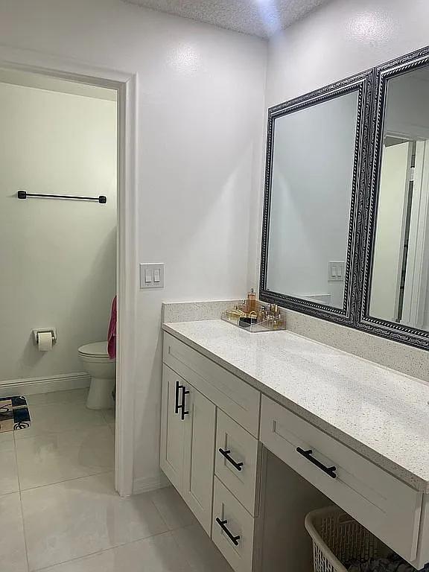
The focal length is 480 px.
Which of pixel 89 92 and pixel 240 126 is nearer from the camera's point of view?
pixel 240 126

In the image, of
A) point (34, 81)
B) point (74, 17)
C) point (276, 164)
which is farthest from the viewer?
point (34, 81)

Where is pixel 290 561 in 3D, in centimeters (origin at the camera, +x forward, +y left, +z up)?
(175, -27, -100)

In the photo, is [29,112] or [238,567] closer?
[238,567]

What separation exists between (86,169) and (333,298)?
2.39 meters

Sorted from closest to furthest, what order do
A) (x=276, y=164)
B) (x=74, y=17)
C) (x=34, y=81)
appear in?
(x=74, y=17)
(x=276, y=164)
(x=34, y=81)

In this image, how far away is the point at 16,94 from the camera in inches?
135

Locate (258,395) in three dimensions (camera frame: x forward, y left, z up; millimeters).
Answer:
(1641, -151, -374)

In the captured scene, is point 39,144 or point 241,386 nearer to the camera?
point 241,386

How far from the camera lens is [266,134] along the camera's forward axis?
2553 mm

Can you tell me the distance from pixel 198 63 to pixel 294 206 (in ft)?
2.77

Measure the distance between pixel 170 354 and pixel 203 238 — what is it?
2.04 feet

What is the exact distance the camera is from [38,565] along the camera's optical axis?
6.28ft

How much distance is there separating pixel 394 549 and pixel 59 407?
2.83m

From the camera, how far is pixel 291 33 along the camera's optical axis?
2.33 metres

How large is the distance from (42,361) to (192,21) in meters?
2.65

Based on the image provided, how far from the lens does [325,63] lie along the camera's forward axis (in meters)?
2.12

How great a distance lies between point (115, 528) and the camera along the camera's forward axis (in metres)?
2.17

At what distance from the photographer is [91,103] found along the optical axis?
145 inches

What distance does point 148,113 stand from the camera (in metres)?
2.29

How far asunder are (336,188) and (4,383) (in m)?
2.85

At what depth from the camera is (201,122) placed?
7.91ft

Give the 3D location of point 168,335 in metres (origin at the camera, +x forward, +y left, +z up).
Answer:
(2.38, 0.23, -0.25)
